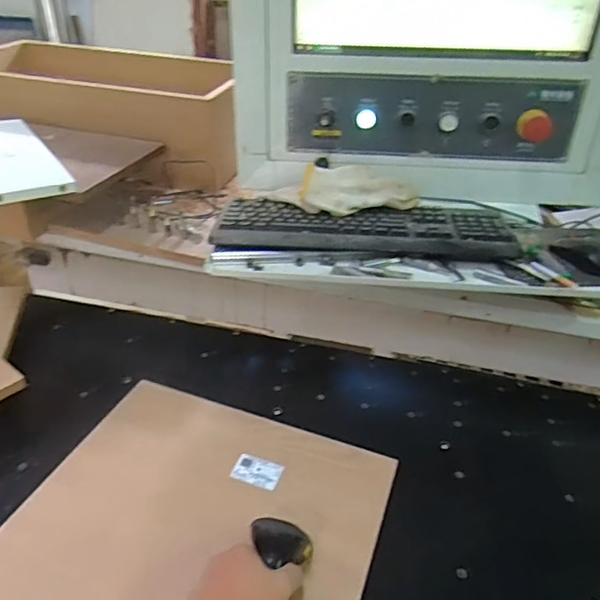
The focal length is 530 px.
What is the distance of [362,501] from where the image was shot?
2.132ft

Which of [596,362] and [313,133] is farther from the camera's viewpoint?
[596,362]

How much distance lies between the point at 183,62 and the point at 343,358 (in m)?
0.94

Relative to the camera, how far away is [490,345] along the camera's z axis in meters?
1.23

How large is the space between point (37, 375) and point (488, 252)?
2.321 feet

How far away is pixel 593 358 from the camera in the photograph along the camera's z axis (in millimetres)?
1162

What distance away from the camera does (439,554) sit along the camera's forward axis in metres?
0.68

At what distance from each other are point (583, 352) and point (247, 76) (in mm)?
918

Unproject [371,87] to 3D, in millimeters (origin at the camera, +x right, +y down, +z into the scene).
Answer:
(112, -332, 821)

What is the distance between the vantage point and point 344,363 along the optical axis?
2.975ft

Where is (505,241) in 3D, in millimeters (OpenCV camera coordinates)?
(293, -84, 750)

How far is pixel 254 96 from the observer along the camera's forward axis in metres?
0.84

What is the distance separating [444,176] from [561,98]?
202 mm

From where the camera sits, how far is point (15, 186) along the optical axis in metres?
0.79

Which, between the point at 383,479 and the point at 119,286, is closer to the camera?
the point at 383,479

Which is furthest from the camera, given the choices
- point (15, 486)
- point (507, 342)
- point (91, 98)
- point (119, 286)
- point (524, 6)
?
point (119, 286)

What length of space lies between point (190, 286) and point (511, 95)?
837mm

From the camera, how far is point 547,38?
2.576ft

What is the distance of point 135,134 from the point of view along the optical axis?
1109 mm

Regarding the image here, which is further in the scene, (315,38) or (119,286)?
(119,286)

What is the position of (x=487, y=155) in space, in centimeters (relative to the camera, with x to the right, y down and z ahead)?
(30.8, -23.9, 86.6)

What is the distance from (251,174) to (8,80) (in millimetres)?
584

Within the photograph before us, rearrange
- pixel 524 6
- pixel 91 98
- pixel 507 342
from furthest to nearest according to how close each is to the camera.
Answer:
pixel 507 342, pixel 91 98, pixel 524 6
